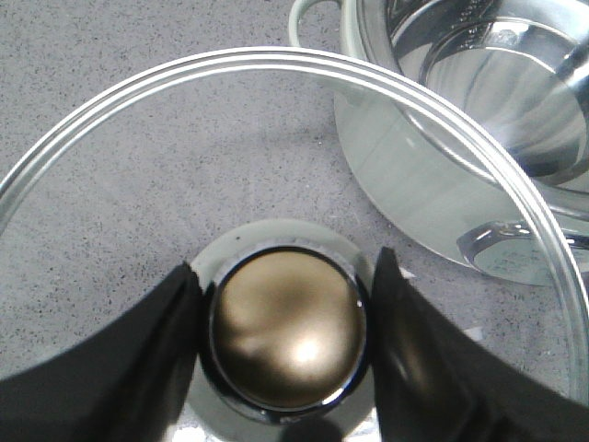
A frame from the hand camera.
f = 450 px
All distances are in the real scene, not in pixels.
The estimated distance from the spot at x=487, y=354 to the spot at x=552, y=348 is 27.1cm.
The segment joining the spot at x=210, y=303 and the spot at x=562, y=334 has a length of 28.8cm.
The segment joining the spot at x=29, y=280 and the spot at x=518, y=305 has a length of 34.7cm.
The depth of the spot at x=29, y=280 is 33.0cm.
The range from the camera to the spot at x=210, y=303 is 10.9cm.
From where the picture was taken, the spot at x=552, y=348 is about 30.3cm away.
